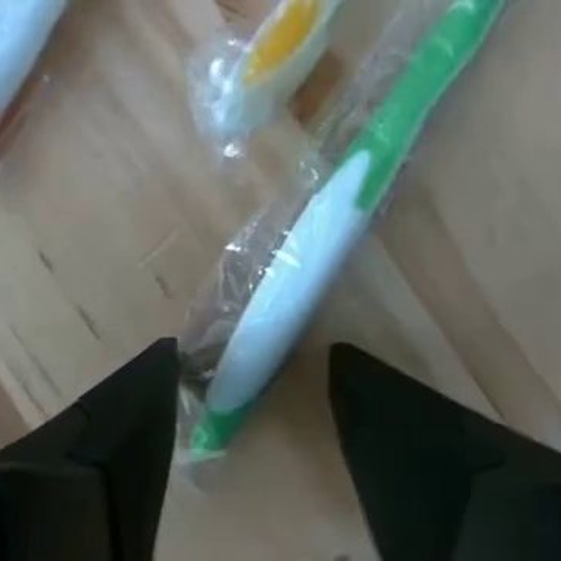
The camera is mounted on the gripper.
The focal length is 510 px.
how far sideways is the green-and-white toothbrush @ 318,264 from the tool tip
right: 0.4 inches
